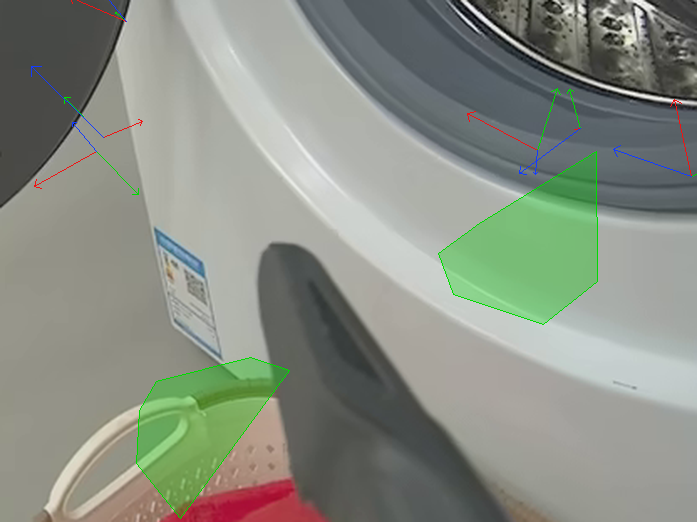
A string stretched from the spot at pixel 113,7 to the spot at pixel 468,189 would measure 20.6 centimeters.
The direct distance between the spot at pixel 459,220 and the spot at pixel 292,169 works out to 9.5 centimeters.
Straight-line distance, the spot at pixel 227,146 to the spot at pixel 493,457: 21.2 centimeters.
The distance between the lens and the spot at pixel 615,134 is 35.9 centimeters.
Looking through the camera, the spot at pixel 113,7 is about 43.0 centimeters away.
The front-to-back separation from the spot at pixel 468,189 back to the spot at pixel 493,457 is 6.3 centimeters.
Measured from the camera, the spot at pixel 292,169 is 47.0 centimeters away.
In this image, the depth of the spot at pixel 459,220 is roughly 42.6 centimeters.
